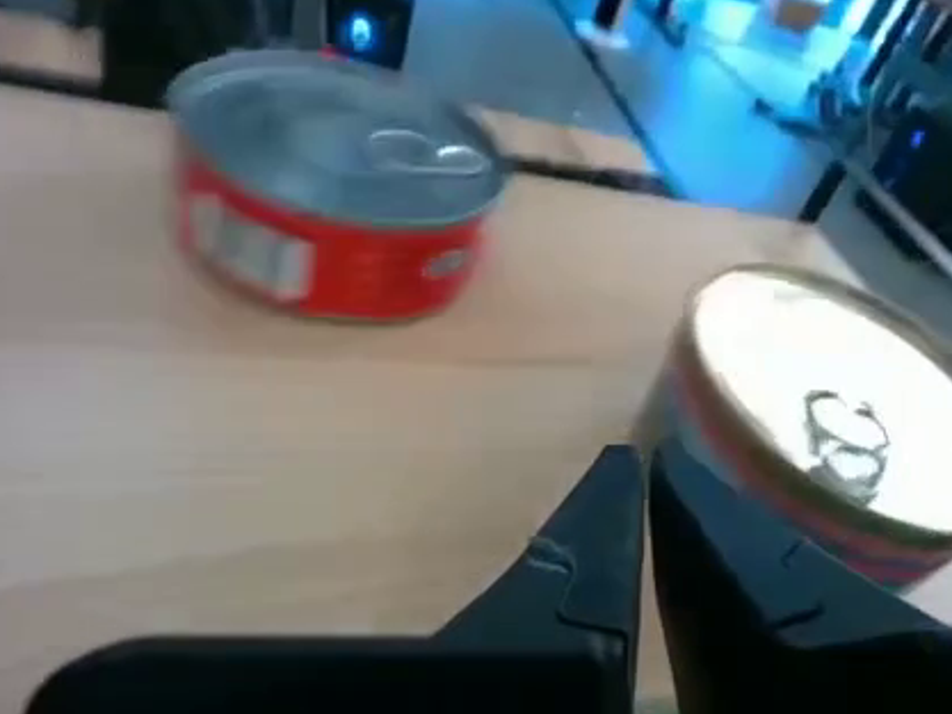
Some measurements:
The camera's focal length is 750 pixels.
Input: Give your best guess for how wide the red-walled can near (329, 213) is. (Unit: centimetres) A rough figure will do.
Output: 7 cm
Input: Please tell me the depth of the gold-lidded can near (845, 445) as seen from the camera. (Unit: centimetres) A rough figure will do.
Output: 15 cm
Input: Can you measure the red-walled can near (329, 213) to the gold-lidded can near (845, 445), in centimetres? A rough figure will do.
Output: 12 cm
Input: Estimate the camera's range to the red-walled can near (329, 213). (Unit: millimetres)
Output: 166 mm
